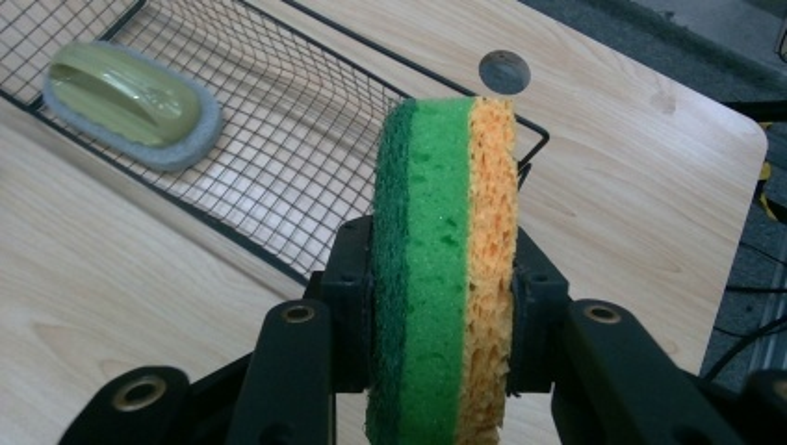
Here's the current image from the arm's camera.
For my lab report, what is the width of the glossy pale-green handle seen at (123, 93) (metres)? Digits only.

0.058

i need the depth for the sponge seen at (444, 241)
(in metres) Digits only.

0.074

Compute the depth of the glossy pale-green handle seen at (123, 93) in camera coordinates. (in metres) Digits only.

0.287

